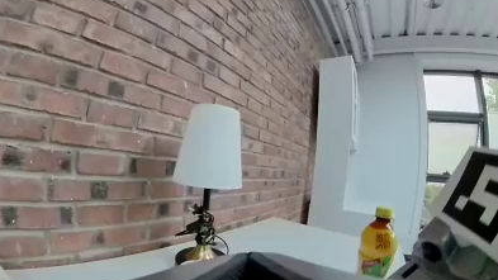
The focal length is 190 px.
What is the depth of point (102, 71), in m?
0.345
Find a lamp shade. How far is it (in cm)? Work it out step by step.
Location: (209, 161)
Edges: (207, 104), (207, 188)
Size in pixels = 188 - 104 = 84 px
Real size ≈ 17.5 cm
Depth = focal length · real size / size in pixels = 190 · 17.5 / 84 = 39.6 cm
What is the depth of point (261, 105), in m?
0.890
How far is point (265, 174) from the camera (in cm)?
96.8
